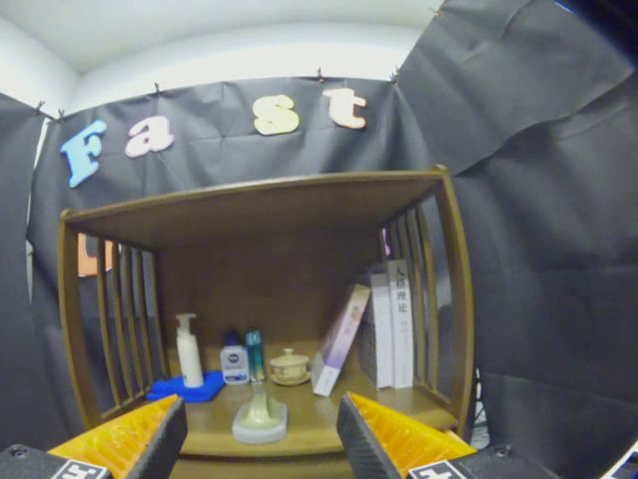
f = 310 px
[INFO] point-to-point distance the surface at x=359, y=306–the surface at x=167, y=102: 50.9 inches
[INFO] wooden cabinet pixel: x=266, y=207
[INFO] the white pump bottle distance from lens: 21.2 inches
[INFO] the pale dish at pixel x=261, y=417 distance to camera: 13.1 inches
